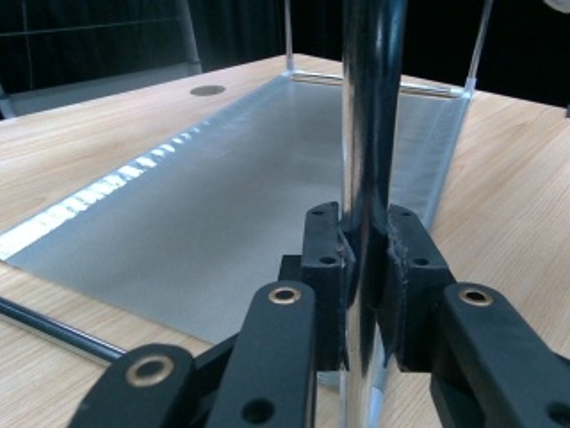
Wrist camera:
1. Tell me how far into the scene the upright metal post at pixel <371, 125> sits, measured from the camera.
Around 7.7 cm
2. How far is the spot at <109, 223> from me, looking through this camera?
Around 30.2 cm
3. From this vantage point, how far off is the spot at <18, 300>?
Around 24.1 cm
4. If I'm looking through this camera, how far away is the spot at <266, 220>?
Around 29.0 cm
5. I'd like to know which is nearer the camera: the spot at <373, 166> or the spot at <435, 200>.
The spot at <373, 166>
6. Guess how far the spot at <567, 332> is from the lens.
Around 18.7 cm
